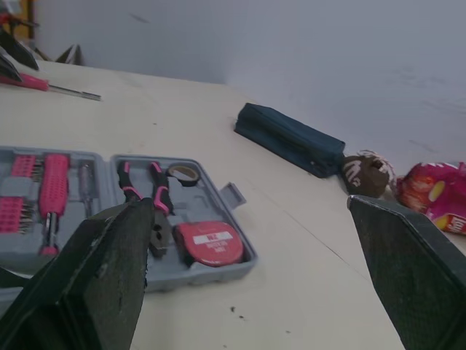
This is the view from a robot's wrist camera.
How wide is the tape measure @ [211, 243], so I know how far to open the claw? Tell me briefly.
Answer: Probably around 6.0 centimeters.
